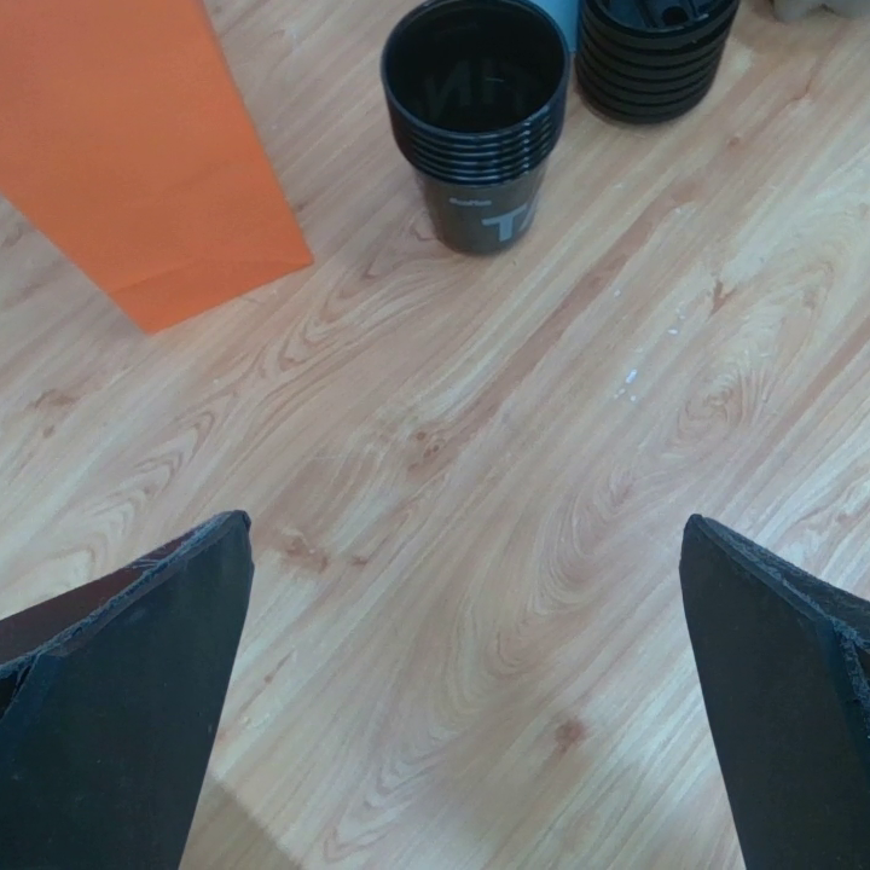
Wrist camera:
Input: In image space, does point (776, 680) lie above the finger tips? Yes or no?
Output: No.
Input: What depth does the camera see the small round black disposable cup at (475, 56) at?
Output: 41.1 centimetres, roughly.
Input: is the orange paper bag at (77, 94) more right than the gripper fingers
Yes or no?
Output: no
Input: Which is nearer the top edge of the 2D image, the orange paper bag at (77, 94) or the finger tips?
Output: The orange paper bag at (77, 94) is closer to the top edge than the finger tips.
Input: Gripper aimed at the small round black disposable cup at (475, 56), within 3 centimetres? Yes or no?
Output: no
